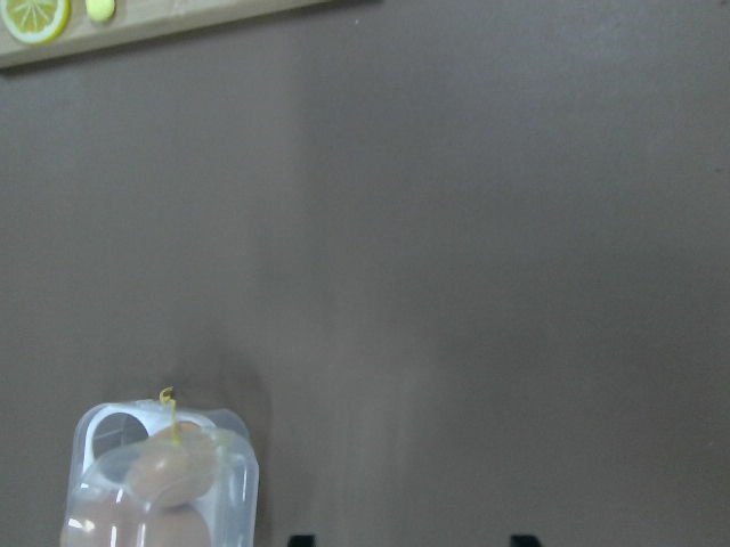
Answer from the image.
### Quick one: depth of point x=491, y=468? Tell me briefly.
Point x=491, y=468 sits about 295 mm away.

### What's the 3D distance point x=216, y=190 to point x=491, y=468? Tell me briefly.
Around 247 mm.

### What distance separates point x=248, y=448 from the camera? Tell me briefly.
Depth: 324 mm.

